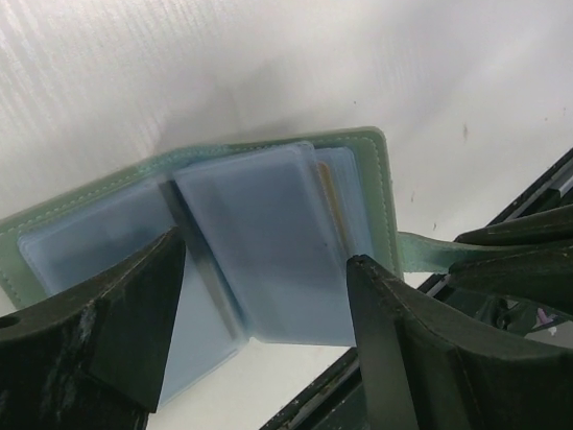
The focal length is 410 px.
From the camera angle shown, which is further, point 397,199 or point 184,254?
point 397,199

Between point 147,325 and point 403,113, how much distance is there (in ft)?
0.608

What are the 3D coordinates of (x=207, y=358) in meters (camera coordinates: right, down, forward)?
(-0.036, 0.066, 0.187)

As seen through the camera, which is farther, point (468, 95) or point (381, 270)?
point (468, 95)

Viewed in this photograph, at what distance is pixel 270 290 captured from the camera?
0.175 metres

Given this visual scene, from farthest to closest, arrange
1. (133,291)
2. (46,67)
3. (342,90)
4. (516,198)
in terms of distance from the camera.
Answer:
(516,198) → (342,90) → (46,67) → (133,291)

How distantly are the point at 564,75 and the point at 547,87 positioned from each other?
2.7 cm

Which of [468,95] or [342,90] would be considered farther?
[468,95]

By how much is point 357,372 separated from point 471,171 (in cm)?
16.1

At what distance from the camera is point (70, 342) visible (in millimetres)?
73

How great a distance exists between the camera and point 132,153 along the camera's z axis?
155mm

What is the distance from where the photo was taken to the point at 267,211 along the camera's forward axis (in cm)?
15.2

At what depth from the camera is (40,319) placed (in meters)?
0.083

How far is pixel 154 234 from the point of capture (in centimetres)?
15.8

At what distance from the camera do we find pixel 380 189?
0.141m

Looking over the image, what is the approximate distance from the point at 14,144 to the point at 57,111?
0.70 inches

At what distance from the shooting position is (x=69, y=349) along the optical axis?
71 mm

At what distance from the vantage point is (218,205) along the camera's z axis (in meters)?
0.157

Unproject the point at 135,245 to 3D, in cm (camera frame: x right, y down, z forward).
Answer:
(-5.8, 1.2, 15.5)

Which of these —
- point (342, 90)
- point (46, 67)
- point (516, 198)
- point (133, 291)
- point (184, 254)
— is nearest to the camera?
point (133, 291)

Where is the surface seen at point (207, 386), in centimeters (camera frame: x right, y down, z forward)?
(-4.0, 8.5, 20.2)

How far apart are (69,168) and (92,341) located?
0.283ft

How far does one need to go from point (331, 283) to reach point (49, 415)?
11.3cm
